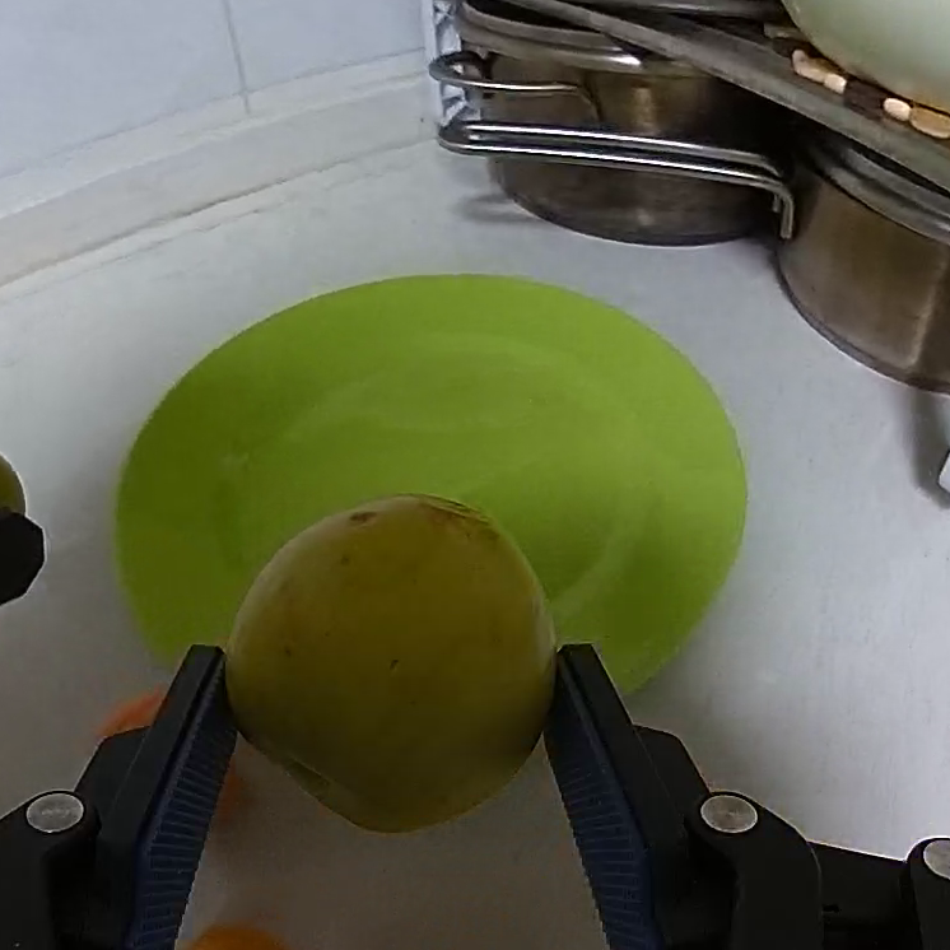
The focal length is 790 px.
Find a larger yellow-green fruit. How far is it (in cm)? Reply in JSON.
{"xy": [391, 659], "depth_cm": 9.8}
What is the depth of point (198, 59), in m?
0.430
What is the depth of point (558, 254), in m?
0.392
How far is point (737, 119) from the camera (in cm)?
33.0
